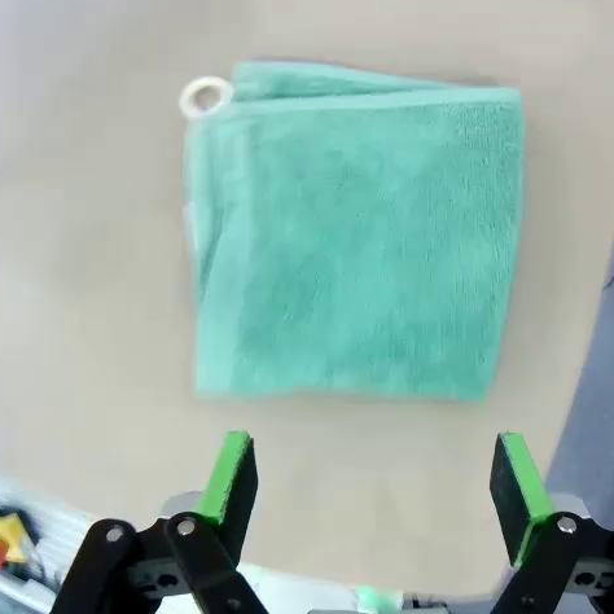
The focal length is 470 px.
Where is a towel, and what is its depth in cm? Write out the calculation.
Position in the image: (356, 232)
Edge pixels: (347, 392), (353, 69)
Apparent span = √((353 − 347)² + (392 − 69)²) = 323 px
Real span ≈ 18.4 cm
Distance = focal length × real span / apparent span = 470 × 18.4 / 323 = 26.8 cm
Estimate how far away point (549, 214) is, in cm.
25.7
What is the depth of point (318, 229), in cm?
25.1
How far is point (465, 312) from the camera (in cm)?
25.5
